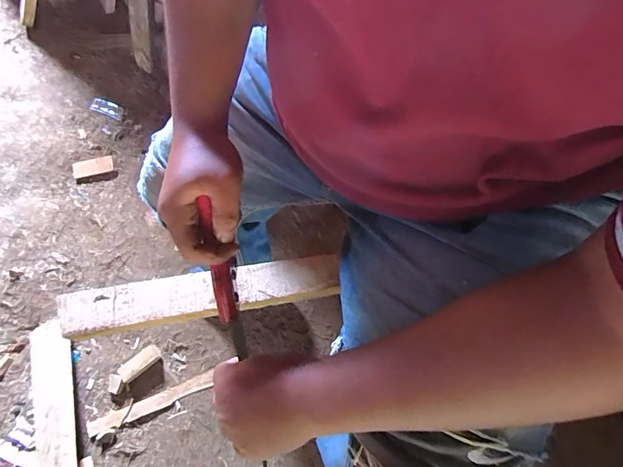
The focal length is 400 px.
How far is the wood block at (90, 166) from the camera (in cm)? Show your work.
Edges: (72, 171), (113, 162)
True size ≈ 13.3 cm
Size in the image = √((113 − 72)² + (171 − 162)²) = 42 px
Distance from the camera = focal length × true size ÷ size in the image = 400 × 13.3 ÷ 42 = 126.7 cm
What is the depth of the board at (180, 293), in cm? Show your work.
Edges: (57, 318), (337, 271)
True size ≈ 35.1 cm
Size in the image = √((337 − 57)² + (318 − 271)²) = 284 px
Distance from the camera = focal length × true size ÷ size in the image = 400 × 35.1 ÷ 284 = 49.4 cm
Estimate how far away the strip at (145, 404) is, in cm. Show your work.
Edges: (87, 431), (212, 377)
True size ≈ 36.1 cm
Size in the image = √((212 − 87)² + (431 − 377)²) = 136 px
Distance from the camera = focal length × true size ÷ size in the image = 400 × 36.1 ÷ 136 = 106.2 cm
